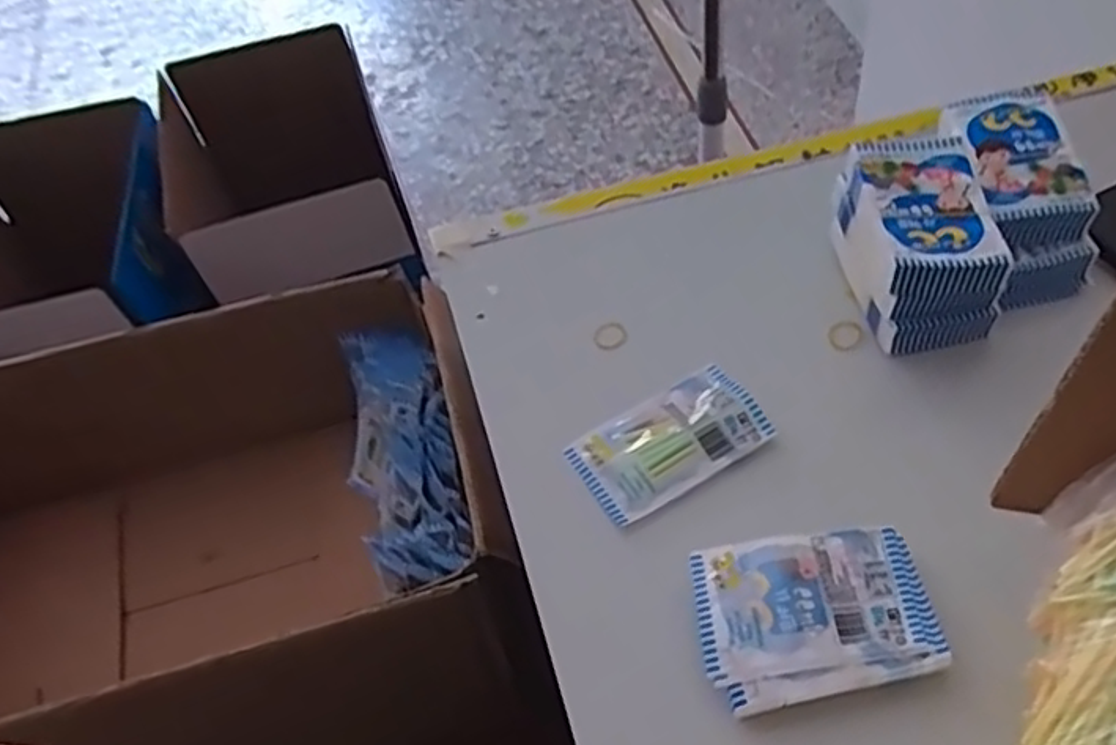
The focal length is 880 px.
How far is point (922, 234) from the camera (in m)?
0.490
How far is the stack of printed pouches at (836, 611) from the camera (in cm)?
42.8
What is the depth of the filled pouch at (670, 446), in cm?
49.0
